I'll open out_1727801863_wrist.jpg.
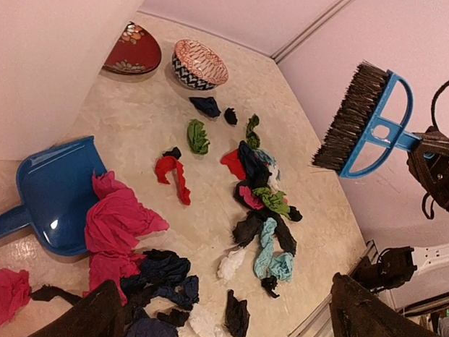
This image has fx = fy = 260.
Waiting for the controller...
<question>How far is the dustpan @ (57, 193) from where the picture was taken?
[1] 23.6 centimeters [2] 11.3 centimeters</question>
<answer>[1] 23.6 centimeters</answer>
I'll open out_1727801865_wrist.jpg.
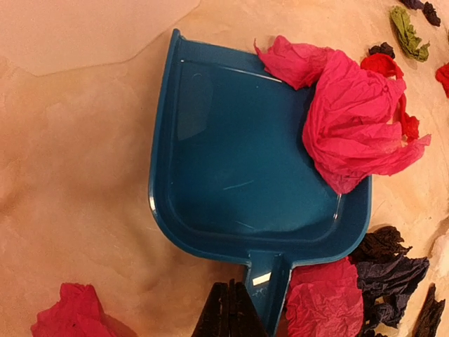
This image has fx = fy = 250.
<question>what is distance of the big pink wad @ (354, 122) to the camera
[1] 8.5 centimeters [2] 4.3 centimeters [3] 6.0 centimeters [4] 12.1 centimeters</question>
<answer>[4] 12.1 centimeters</answer>
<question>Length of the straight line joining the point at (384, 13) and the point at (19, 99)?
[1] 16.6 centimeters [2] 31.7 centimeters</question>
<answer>[2] 31.7 centimeters</answer>
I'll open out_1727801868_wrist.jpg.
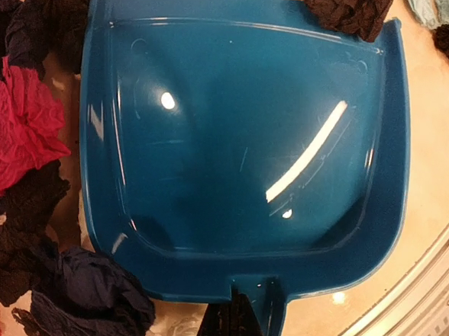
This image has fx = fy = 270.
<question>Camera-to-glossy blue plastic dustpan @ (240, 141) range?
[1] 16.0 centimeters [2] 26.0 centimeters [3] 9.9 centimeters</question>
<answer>[3] 9.9 centimeters</answer>
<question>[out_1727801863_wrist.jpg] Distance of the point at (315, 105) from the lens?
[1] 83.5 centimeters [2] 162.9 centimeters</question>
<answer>[1] 83.5 centimeters</answer>
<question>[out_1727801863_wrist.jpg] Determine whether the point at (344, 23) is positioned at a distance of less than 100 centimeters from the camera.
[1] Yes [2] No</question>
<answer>[1] Yes</answer>
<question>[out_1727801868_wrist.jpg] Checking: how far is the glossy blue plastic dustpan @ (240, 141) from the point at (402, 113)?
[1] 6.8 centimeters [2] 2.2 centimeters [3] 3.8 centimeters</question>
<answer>[1] 6.8 centimeters</answer>
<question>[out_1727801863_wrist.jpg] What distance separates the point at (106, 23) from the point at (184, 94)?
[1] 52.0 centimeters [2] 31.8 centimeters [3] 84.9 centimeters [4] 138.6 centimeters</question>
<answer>[2] 31.8 centimeters</answer>
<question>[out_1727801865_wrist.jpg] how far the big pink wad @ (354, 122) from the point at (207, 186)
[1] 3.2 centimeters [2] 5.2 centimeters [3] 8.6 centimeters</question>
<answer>[3] 8.6 centimeters</answer>
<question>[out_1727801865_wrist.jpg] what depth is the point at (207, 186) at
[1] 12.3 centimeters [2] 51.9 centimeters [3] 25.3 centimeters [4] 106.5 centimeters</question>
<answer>[1] 12.3 centimeters</answer>
